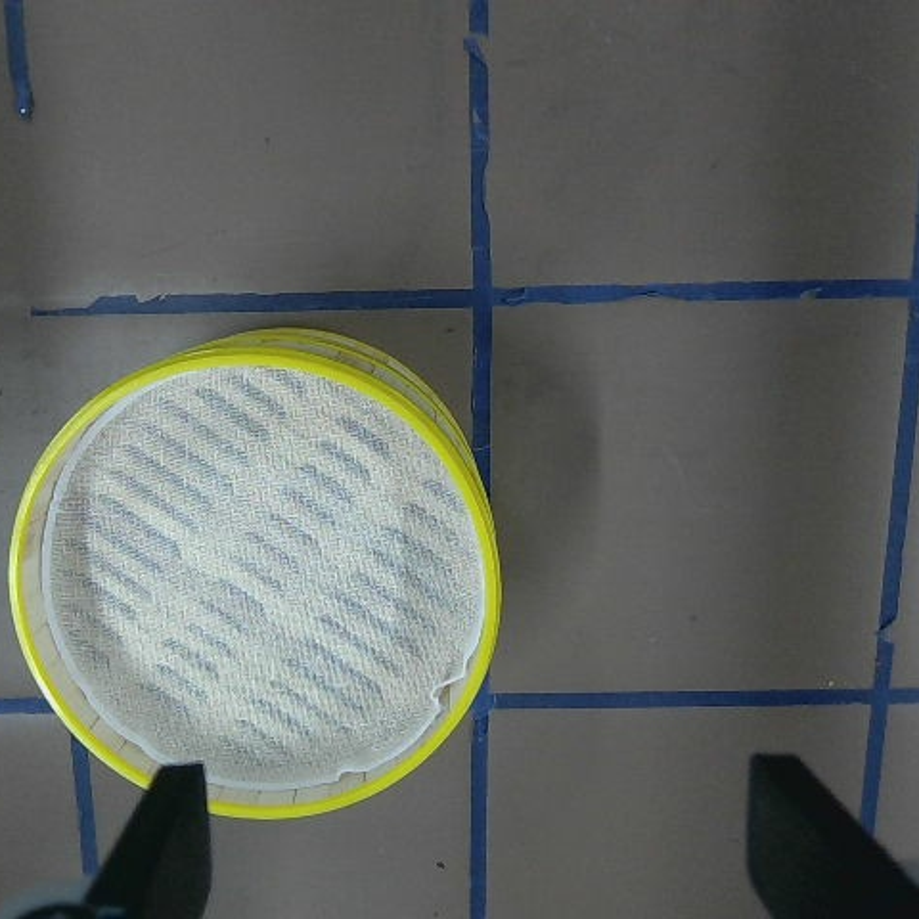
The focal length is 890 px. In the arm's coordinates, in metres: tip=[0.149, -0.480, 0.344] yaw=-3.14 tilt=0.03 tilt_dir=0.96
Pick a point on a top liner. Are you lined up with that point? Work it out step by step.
Top liner: pixel (259, 577)
Spot straight below the gripper: (444, 507)
Offset right in the picture ~ -0.088 m
Offset up in the picture ~ -0.034 m
Picture right, in the arm's axes = (cos(yaw), sin(yaw)) = (cos(-3.14), sin(-3.14)) = (-1.000, -0.002)
Picture up, in the arm's axes = (-sin(yaw), cos(yaw)) = (0.002, -1.000)
Move = offset right * picture right + offset up * picture up = -0.088 * (-1.000, -0.002) + (-0.034) * (0.002, -1.000) = (0.088, 0.034) m
Target = tip + move = (0.149, -0.480) + (0.088, 0.034) = (0.237, -0.446) m
Length of the move = sqrt(0.088**2 + 0.034**2) = 0.094 m
Lined up (within 0.02 m)? 0.094 >= 0.02, so no
